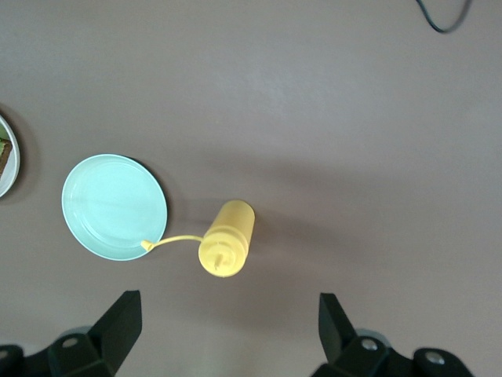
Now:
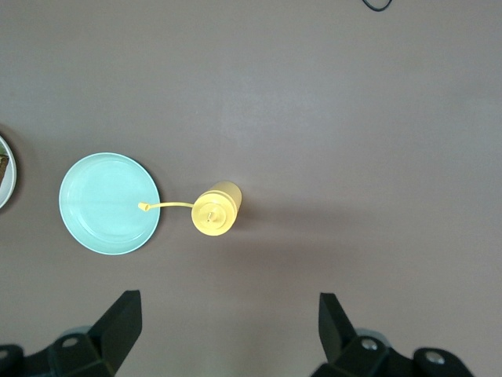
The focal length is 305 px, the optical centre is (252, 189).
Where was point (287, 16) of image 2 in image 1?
[334, 25]
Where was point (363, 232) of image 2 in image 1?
[378, 273]
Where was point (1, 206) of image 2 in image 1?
[3, 194]
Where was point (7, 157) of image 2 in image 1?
[10, 143]
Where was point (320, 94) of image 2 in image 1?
[357, 120]
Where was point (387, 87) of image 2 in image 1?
[435, 122]
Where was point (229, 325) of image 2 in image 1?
[225, 341]
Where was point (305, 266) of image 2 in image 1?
[311, 297]
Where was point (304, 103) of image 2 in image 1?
[338, 127]
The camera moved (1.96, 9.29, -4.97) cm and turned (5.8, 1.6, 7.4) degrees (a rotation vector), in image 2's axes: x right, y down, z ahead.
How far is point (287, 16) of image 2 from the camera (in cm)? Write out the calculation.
Match in image 1: (334, 25)
Lens distortion: small
Corrected for the turn = (334, 25) rotated by (-5.8, -1.6, -7.4) degrees = (303, 56)
Shift in y = 56 - 16 = 40 px
Pixels from centre = 56 - 189 = -133 px
Depth = (focal length * move down - pixels from centre * move ahead) / shift = (305 * 9.29 - (-133) * (-4.97)) / 40 = (2833.45 - 661.01) / 40 = 2172.44 / 40 = 54.3 cm
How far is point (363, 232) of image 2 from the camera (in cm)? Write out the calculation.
Match in image 1: (378, 273)
Lens distortion: small
Corrected for the turn = (378, 273) rotated by (-5.8, -1.6, -7.4) degrees = (384, 289)
Shift in y = 289 - 232 = 57 px
Pixels from centre = 289 - 189 = 100 px
Depth = (focal length * move down - pixels from centre * move ahead) / shift = (305 * 9.29 - 100 * (-4.97)) / 57 = (2833.45 - (-497)) / 57 = 3330.45 / 57 = 58.4 cm
